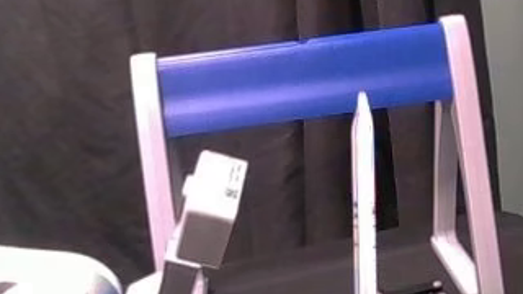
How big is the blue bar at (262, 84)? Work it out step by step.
Physical size: about 25.5 cm
Opposite edges: (162, 98), (446, 61)
Apparent size = sqrt((446 - 162)^2 + (98 - 61)^2) = 286 px
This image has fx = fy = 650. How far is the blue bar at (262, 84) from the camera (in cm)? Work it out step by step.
Depth = focal length * physical size / apparent size = 650 * 25.5 / 286 = 58.0 cm
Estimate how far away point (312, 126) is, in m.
1.122
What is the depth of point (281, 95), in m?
0.567
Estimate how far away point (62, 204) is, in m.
1.368
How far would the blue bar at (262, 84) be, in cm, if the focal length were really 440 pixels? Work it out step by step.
Depth = focal length * physical size / apparent size = 440 * 25.5 / 286 = 39.2 cm
